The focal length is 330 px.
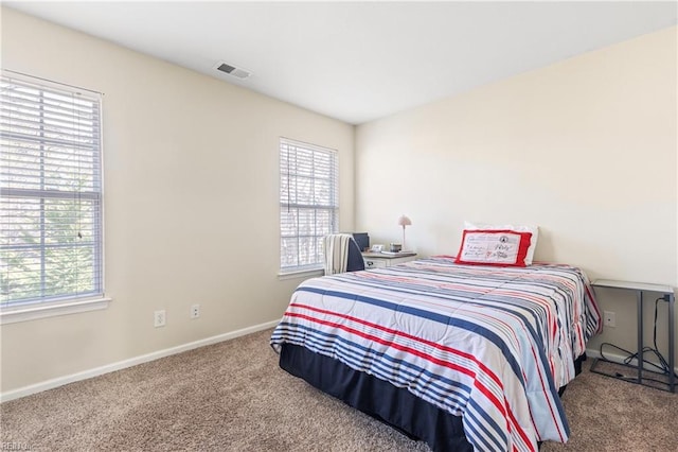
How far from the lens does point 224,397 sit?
2.02 meters

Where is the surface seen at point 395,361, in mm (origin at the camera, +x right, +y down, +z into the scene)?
(262, 624, 1507)

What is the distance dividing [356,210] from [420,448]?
3.11 meters

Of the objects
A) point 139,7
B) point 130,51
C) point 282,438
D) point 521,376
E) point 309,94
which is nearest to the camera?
point 521,376

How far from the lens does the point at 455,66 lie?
2789 millimetres

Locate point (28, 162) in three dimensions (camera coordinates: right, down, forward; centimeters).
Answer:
(-198, -40, 208)

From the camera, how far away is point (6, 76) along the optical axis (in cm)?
201

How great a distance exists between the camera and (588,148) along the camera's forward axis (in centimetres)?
262

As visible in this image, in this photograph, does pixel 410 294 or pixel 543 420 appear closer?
pixel 543 420

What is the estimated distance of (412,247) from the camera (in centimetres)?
378

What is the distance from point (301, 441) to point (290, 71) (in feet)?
8.95

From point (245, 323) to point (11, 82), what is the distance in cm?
246

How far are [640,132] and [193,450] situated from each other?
11.5 ft

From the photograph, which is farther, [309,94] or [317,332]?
[309,94]

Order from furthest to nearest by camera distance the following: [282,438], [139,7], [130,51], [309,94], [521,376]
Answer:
[309,94], [130,51], [139,7], [282,438], [521,376]

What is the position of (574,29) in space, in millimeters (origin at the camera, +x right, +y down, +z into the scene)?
(1648, -1374, 2281)

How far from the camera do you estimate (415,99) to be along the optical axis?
3.51 metres

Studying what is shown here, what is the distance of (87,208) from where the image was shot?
7.56ft

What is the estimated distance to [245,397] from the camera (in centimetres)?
202

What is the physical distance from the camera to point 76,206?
2.26 metres

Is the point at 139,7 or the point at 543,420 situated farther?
the point at 139,7

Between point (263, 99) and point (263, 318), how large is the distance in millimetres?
2254

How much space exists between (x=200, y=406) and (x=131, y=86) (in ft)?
7.64
